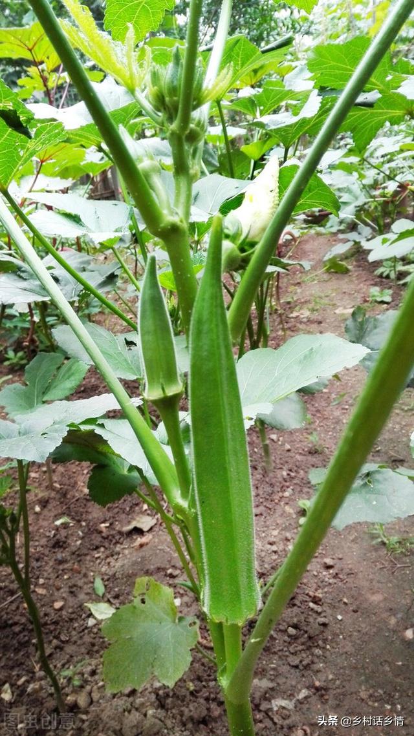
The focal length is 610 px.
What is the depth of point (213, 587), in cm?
37.1
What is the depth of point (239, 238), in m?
0.342
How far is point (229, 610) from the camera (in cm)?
37.0
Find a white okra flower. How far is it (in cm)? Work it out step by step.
Position in the image: (259, 202)
Edge pixels: (246, 239), (276, 156)
Apparent size = sqrt((276 - 246)^2 + (239 - 156)^2) = 88 px
Real size ≈ 5.0 cm
Distance = focal length * real size / apparent size = 610 * 5.0 / 88 = 34.7 cm
